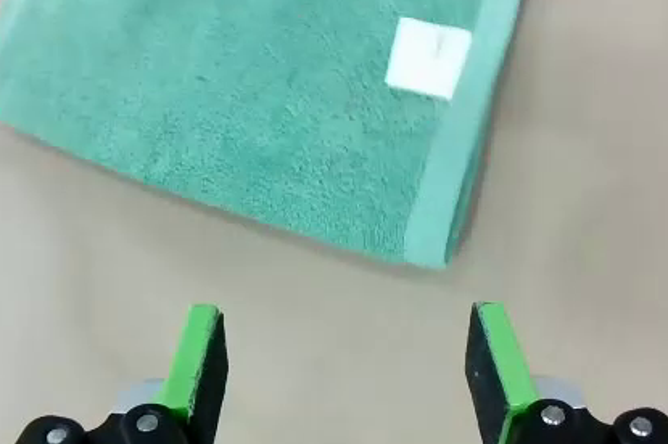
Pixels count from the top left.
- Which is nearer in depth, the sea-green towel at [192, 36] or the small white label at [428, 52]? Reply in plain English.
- Out of the sea-green towel at [192, 36] and the small white label at [428, 52], closest to the camera is the small white label.
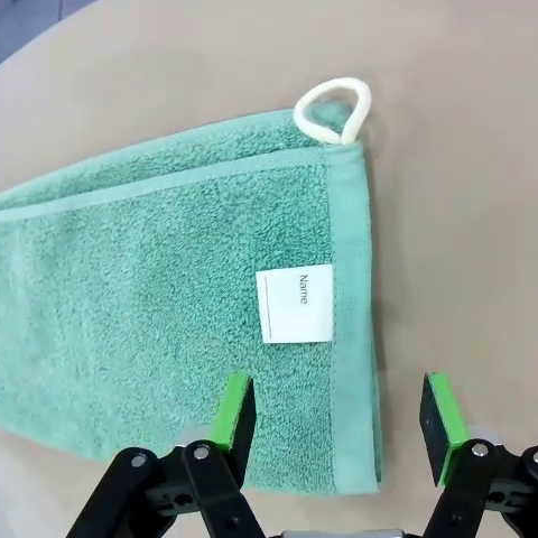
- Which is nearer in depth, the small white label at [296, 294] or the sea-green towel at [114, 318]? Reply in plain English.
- Out of the small white label at [296, 294] and the sea-green towel at [114, 318], closest to the camera is the small white label.
